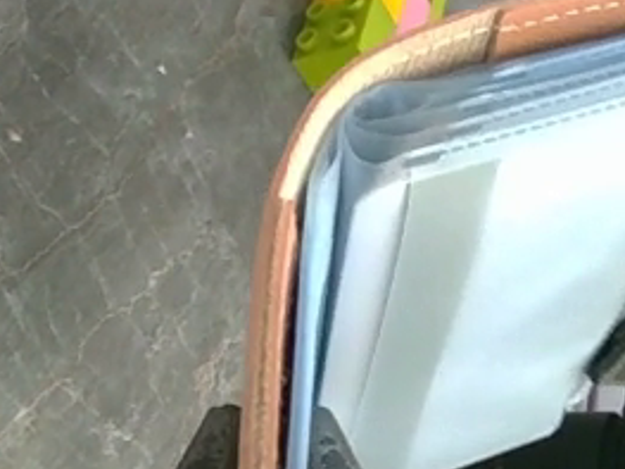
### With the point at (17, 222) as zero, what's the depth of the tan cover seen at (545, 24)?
-16.1 cm

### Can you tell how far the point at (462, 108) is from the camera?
12.0 cm

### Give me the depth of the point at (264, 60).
40.0 cm

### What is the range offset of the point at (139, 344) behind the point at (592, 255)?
16.5 cm

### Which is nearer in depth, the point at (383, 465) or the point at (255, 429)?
the point at (255, 429)

